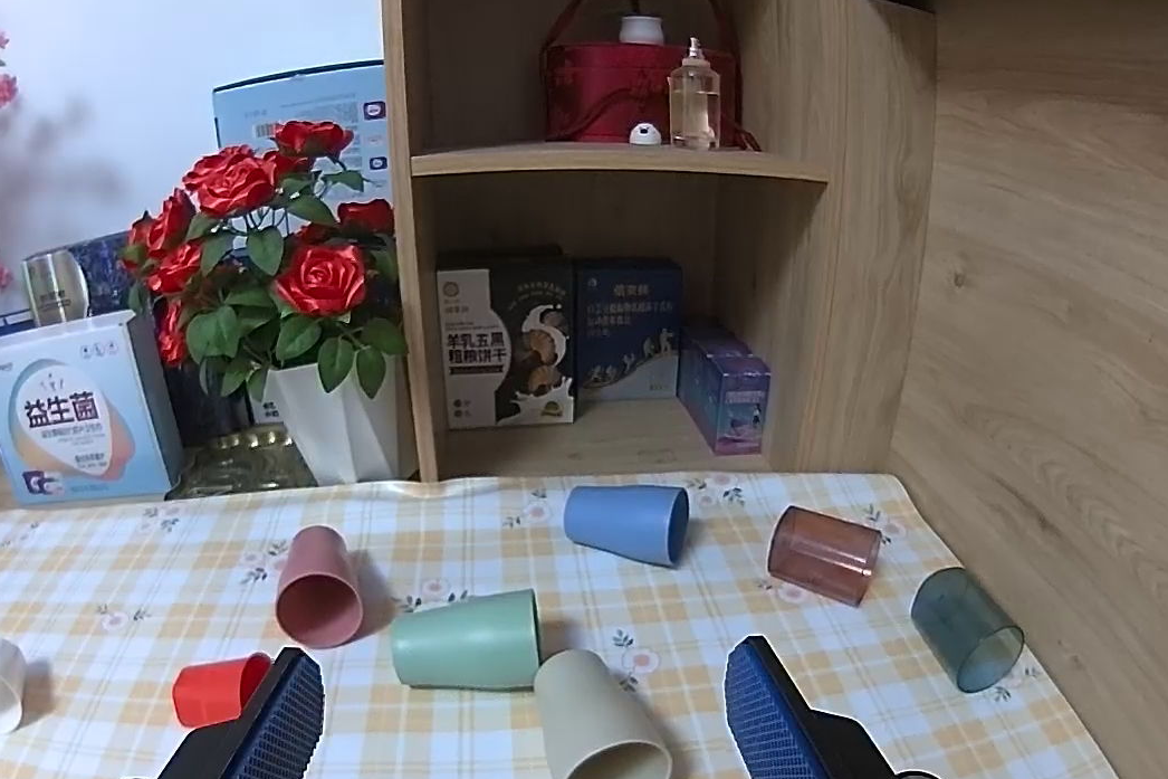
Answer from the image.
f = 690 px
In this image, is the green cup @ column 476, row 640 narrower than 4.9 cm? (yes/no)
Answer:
no
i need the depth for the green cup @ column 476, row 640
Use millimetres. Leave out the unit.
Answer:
476
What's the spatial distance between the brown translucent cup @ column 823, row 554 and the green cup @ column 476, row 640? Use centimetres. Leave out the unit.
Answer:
31.4
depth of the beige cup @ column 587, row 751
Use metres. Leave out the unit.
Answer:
0.375
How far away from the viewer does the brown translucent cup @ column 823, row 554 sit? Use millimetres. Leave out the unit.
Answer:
564
